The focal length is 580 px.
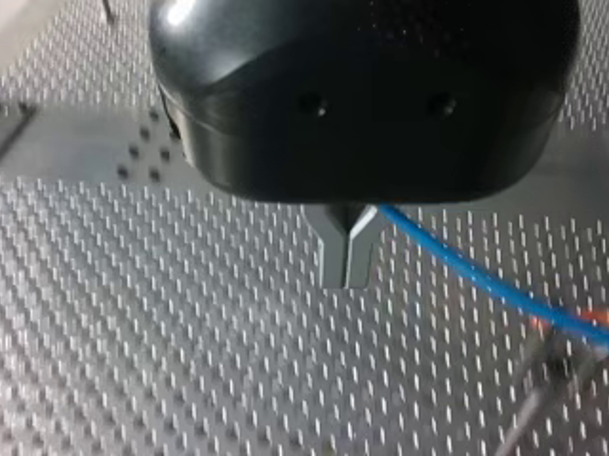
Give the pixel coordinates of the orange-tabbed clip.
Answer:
(602, 320)

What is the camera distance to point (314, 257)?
0.453m

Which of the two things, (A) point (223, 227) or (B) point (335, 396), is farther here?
(A) point (223, 227)

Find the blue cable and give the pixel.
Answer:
[499, 289]

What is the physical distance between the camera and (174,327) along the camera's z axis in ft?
1.350

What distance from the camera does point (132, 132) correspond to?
57.5cm

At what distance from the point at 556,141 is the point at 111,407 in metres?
0.441

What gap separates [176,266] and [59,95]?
29.1cm

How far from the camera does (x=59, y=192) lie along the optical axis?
516 mm

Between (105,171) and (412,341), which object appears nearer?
(412,341)

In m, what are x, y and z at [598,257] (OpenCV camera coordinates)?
(0.224, 0.023, 0.442)

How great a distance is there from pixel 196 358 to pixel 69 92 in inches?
14.87

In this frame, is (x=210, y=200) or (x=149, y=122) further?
(x=149, y=122)

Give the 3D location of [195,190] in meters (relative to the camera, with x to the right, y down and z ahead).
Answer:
(-0.097, -0.033, 0.511)

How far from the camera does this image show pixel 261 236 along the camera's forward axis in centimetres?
47.0

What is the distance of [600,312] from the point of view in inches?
16.04

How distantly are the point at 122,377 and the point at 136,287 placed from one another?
3.01 inches

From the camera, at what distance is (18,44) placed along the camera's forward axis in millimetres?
703

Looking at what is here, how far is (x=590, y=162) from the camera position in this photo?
0.518m
